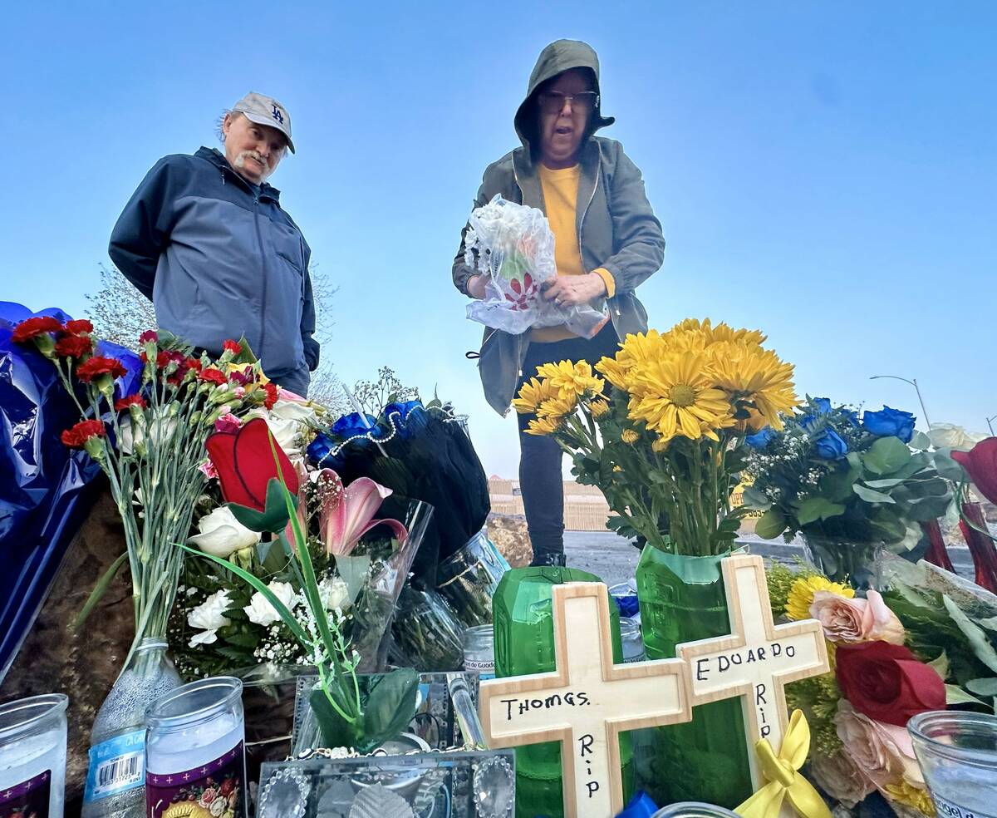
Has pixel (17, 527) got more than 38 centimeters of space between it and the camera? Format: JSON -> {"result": true}
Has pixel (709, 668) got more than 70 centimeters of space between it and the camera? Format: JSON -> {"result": false}
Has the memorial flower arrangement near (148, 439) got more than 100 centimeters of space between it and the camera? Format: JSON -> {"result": false}
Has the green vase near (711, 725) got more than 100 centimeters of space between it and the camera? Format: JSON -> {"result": false}
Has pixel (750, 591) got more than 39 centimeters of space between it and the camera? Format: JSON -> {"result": true}
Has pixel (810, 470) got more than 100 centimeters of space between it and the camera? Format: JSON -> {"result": false}
